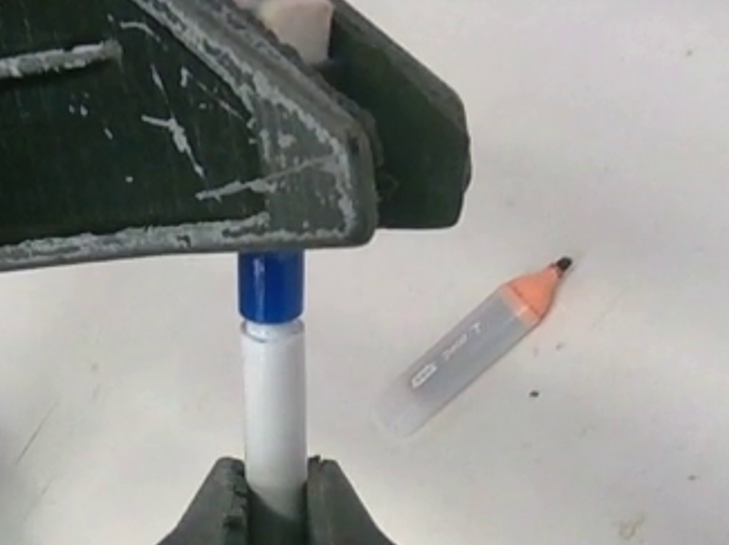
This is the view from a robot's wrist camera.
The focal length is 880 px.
If one person said the blue cap located at x=270, y=279 is left of the orange cap located at x=528, y=292 and another said the orange cap located at x=528, y=292 is left of the blue cap located at x=270, y=279, which claim would be right, the second claim or the first claim?
Answer:
the first claim
Would sliding the blue cap located at x=270, y=279 leftward in the image start closing the horizontal gap to the orange cap located at x=528, y=292?
Answer:
no
If you ran a tape measure from the lens to each object, which of the blue cap located at x=270, y=279 or the orange cap located at x=528, y=292 would give the smaller reading?
Answer:
the blue cap
